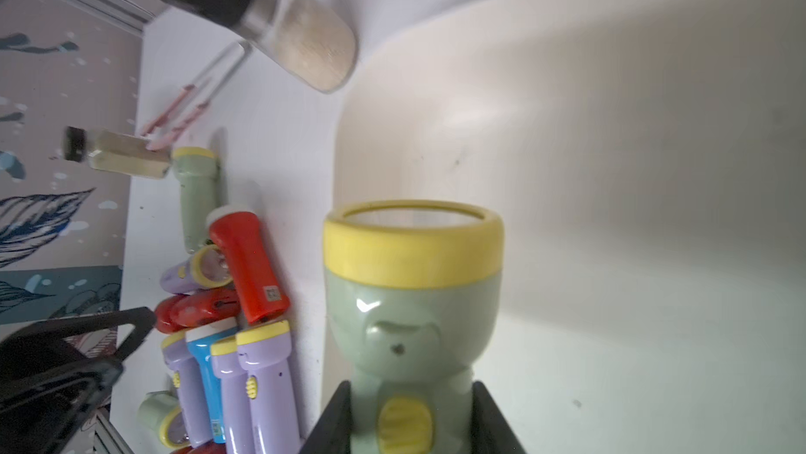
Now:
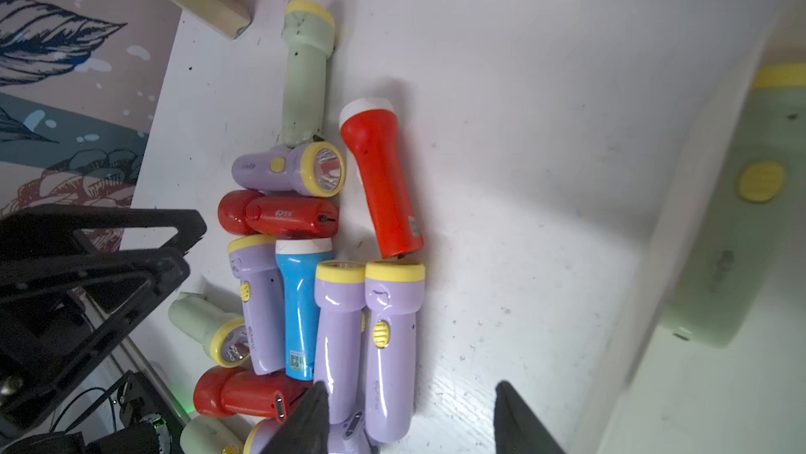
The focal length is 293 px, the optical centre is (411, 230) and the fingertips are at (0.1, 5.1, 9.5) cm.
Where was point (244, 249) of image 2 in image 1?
[172, 344]
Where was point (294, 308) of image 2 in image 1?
[207, 383]
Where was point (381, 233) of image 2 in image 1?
[246, 305]
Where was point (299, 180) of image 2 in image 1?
[195, 280]
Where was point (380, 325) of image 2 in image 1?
[250, 380]
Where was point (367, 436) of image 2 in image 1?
out of view
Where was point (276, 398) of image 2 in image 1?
out of view
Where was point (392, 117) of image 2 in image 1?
[245, 214]
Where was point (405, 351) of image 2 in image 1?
[276, 396]
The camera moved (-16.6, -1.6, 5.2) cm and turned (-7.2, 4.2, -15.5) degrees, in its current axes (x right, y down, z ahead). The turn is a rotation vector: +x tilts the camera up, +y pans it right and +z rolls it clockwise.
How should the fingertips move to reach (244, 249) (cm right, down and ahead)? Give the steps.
Match in image 1: (172, 344)
Lens distortion: small
Corrected for the turn = (172, 344) rotated by (7.2, -4.2, 15.5) degrees = (123, 238)
Parallax in x = 123 - 244 = -121 px
Pixels from centre = 123 - 411 = -288 px
Depth = (focal length * move right - pixels from centre * move ahead) / parallax = (293 * (-16.6) - (-288) * 5.2) / (-121) = (-4863.8 - (-1497.6)) / (-121) = -3366.2 / (-121) = 27.8 cm
Right of the camera = (x - centre x) * depth / focal length = (244 - 411) * 27.8 / 293 = -15.8 cm
Down from the camera = (y - centre y) * depth / focal length = (249 - 230) * 27.8 / 293 = 1.8 cm
Offset = (right, down, depth) - fingertips = (-15.8, 1.8, 27.8) - (0.1, 5.1, 9.5) = (-15.9, -3.3, 18.3) cm
Between the fingers? no
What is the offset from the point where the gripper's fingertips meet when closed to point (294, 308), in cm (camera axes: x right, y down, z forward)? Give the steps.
Match in image 1: (207, 383)
Lens distortion: small
Corrected for the turn = (207, 383) rotated by (7.2, -4.2, 15.5) degrees = (154, 284)
Parallax in x = 154 - 294 = -140 px
Pixels from centre = 154 - 411 = -257 px
Depth = (focal length * move right - pixels from centre * move ahead) / parallax = (293 * (-16.6) - (-257) * 5.2) / (-140) = (-4863.8 - (-1336.4)) / (-140) = -3527.4 / (-140) = 25.2 cm
Right of the camera: about -10.0 cm
Down from the camera: about 6.3 cm
Offset = (right, down, depth) - fingertips = (-10.0, 6.3, 25.2) - (0.1, 5.1, 9.5) = (-10.1, 1.2, 15.7) cm
Between the fingers? no
